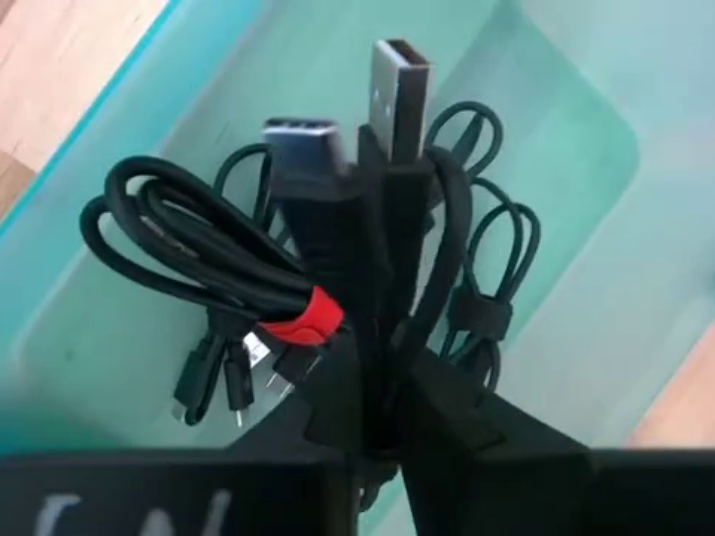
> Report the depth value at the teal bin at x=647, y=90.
8.5 in
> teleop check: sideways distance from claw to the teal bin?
5.2 in to the right
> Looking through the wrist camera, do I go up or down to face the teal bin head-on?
Up
